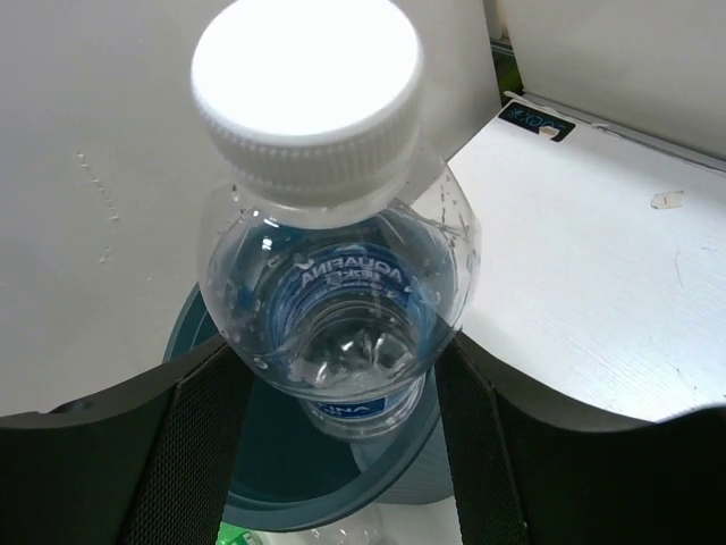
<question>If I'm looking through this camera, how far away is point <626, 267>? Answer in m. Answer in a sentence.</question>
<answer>That's 0.462m.</answer>
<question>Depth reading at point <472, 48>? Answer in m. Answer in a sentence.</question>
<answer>The camera is 0.611m from point <472, 48>.</answer>
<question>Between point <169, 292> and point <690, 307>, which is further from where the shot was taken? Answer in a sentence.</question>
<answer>The farther one is point <169, 292>.</answer>
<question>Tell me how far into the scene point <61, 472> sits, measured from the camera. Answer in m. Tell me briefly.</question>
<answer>Somewhere near 0.056m.</answer>
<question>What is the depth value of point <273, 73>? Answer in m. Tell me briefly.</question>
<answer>About 0.068m.</answer>
